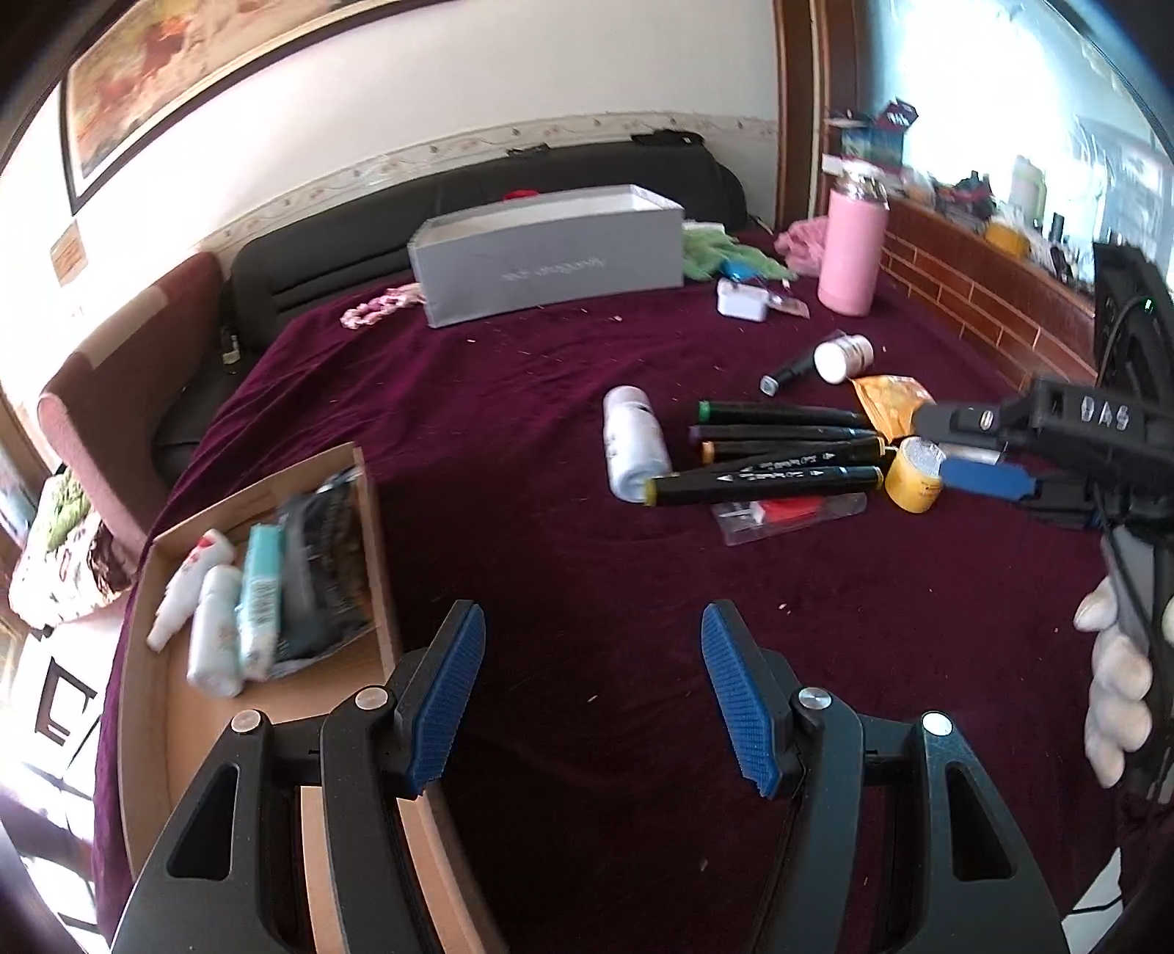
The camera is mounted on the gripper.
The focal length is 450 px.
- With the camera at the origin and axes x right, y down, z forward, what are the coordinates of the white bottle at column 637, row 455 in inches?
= (1.0, -0.9, 9.6)
